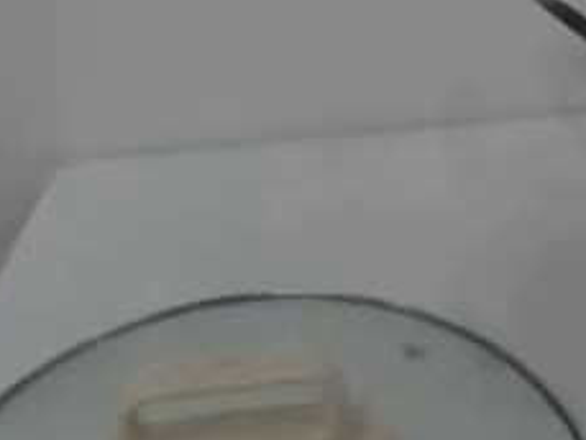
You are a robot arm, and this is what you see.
<question>Say the depth of the point at x=584, y=239.</question>
<answer>Its depth is about 19.1 in.</answer>
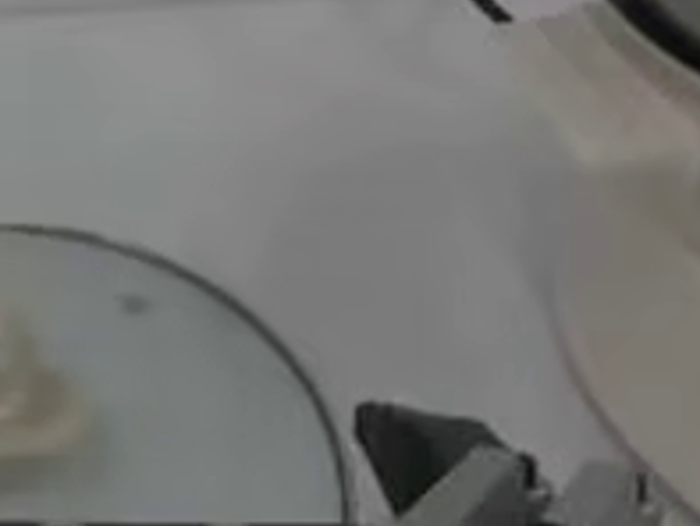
<question>Say the depth of the point at x=186, y=12.</question>
<answer>Its depth is about 26.3 in.</answer>
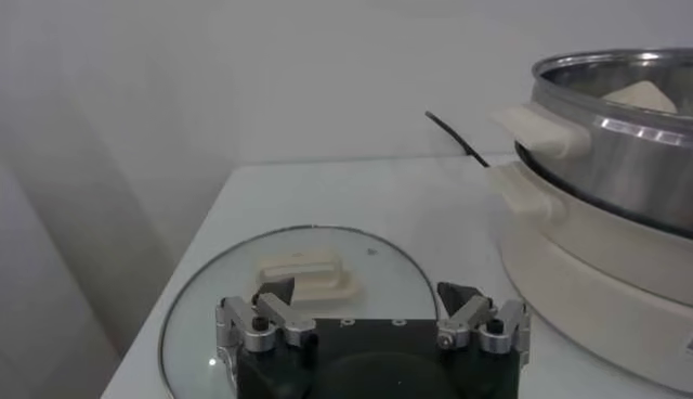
<question>Say the depth of the point at x=412, y=159.</question>
<answer>Its depth is about 26.5 in.</answer>
